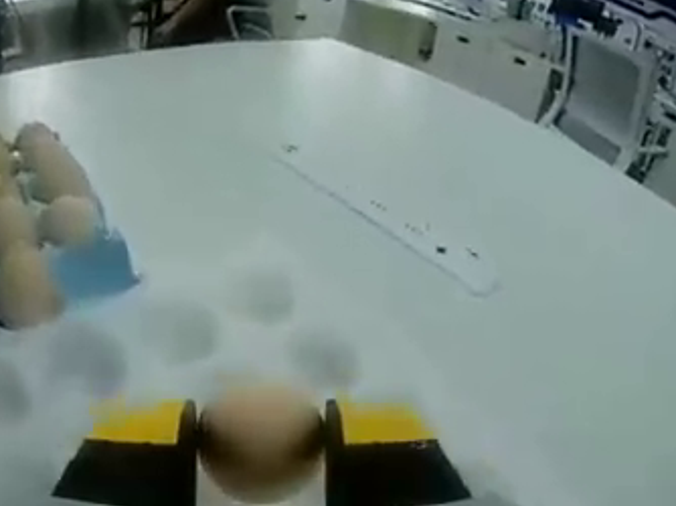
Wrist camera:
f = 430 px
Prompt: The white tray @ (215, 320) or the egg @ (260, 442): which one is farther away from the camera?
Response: The white tray.

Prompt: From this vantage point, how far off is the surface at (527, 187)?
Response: 52.5 cm.

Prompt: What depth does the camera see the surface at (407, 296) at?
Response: 31.2 cm.

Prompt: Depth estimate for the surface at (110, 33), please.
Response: 170.1 cm.

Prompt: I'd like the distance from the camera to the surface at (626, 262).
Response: 43.0 cm.

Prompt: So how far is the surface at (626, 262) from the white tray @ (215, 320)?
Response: 46.6 cm.

